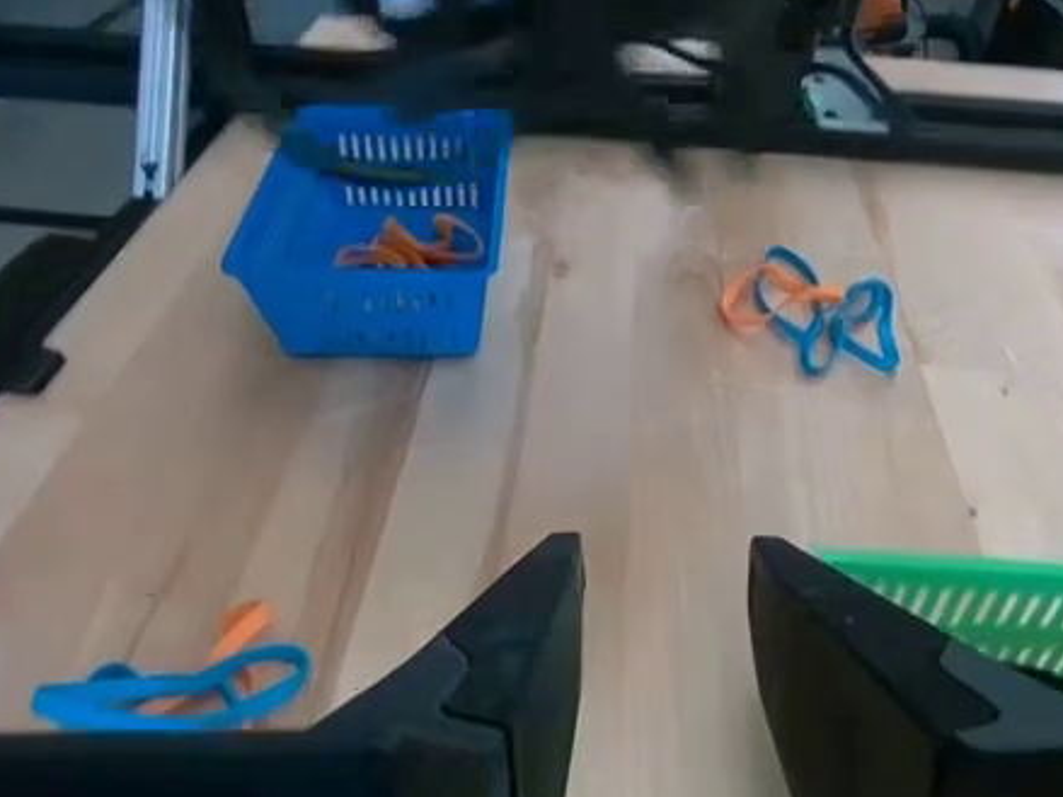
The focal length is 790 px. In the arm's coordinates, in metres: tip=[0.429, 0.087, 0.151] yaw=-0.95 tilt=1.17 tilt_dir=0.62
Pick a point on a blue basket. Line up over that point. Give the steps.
Blue basket: at (340, 311)
Spot straight below the gripper: below the picture
Error right in the picture ≈ -0.120 m
Error up in the picture ≈ 0.214 m
Picture right, in the arm's axes = (cos(yaw), sin(yaw)) = (cos(-0.95), sin(-0.95)) = (0.582, -0.813)
Picture up, in the arm's axes = (-sin(yaw), cos(yaw)) = (0.813, 0.582)
Move = error right * picture right + error up * picture up = -0.120 * (0.582, -0.813) + 0.214 * (0.813, 0.582) = (0.104, 0.222) m
Target = tip + move = (0.429, 0.087) + (0.104, 0.222) = (0.533, 0.309) m
Distance to move = sqrt(0.104^2 + 0.222^2) = 0.245 m
Lined up before the move (within 0.02 m)? 0.245 >= 0.02, so no
